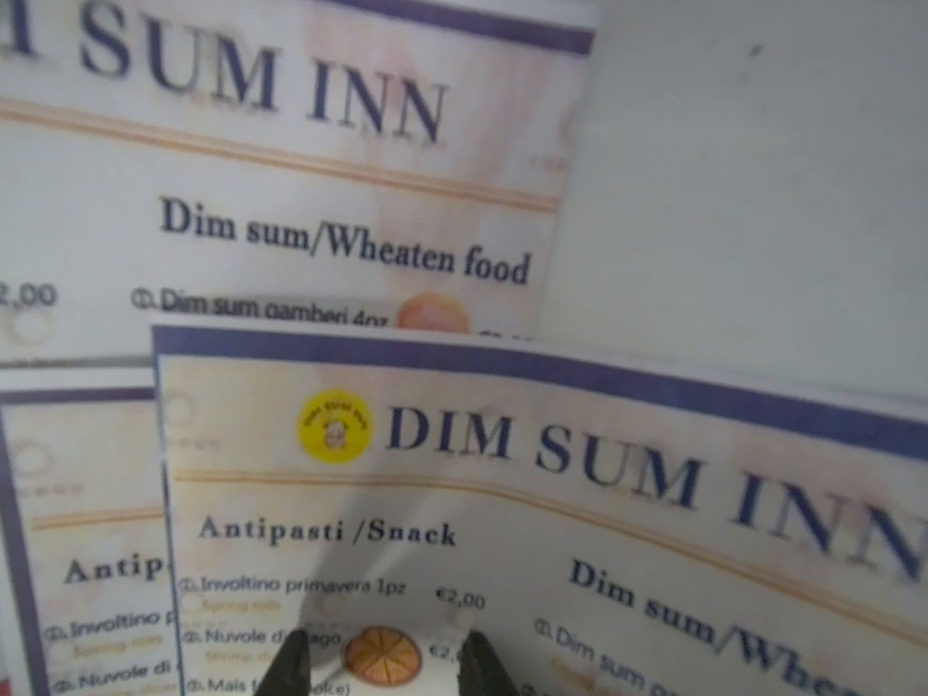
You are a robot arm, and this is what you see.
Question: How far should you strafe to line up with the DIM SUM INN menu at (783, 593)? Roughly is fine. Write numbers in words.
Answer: Five centimetres to the right.

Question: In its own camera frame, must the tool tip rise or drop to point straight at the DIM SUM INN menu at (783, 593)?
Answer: Up.

